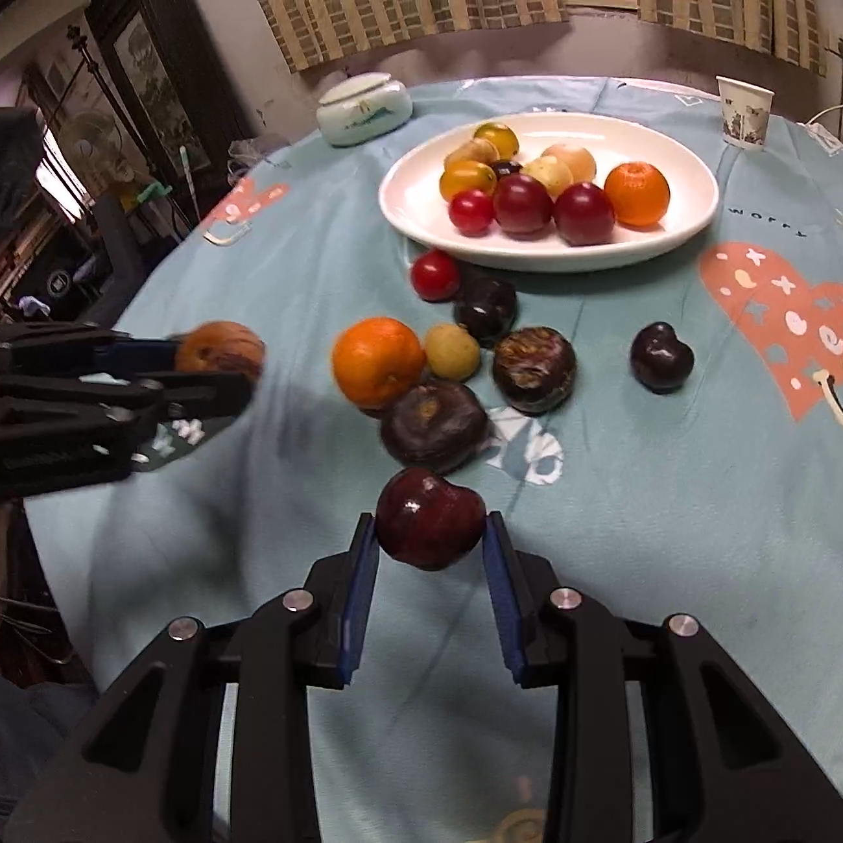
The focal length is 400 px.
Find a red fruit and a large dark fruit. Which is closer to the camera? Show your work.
Red fruit: at (432, 273), depth ≈ 21.9 cm
Large dark fruit: at (429, 519), depth ≈ 10.7 cm
Comparison: 10.7 < 21.9
Closer: large dark fruit
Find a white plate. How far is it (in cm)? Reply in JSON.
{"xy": [411, 203], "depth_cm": 27.5}
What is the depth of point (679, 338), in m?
0.176
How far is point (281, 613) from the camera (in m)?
0.071
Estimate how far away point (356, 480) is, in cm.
18.6
